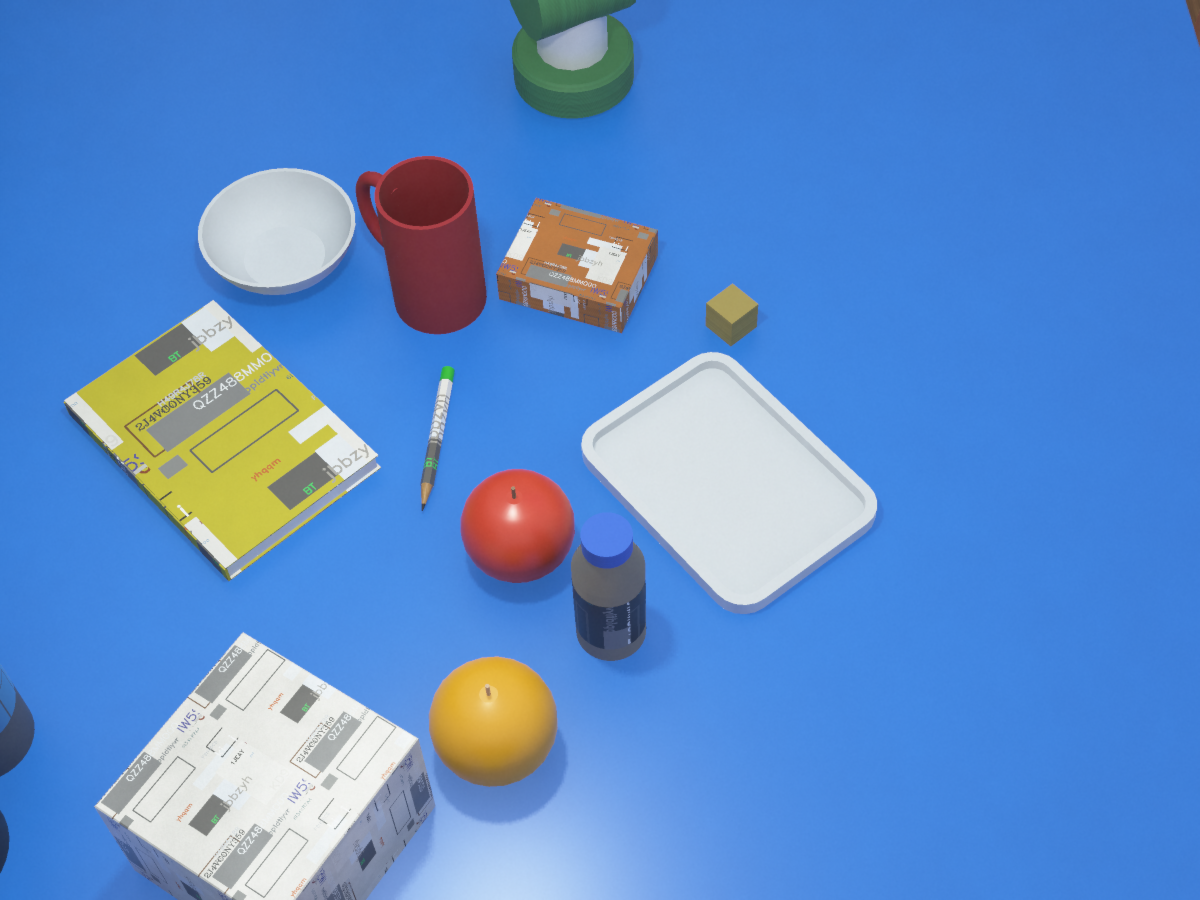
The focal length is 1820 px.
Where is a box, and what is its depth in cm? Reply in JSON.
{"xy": [578, 265], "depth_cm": 126.6}
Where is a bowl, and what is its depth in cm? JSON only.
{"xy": [277, 230], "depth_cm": 132.6}
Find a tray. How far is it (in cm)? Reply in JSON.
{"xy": [729, 481], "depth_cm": 119.2}
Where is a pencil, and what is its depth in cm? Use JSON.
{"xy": [436, 433], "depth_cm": 121.4}
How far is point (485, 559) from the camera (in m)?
1.119
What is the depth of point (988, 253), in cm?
130.0
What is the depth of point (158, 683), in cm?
112.4
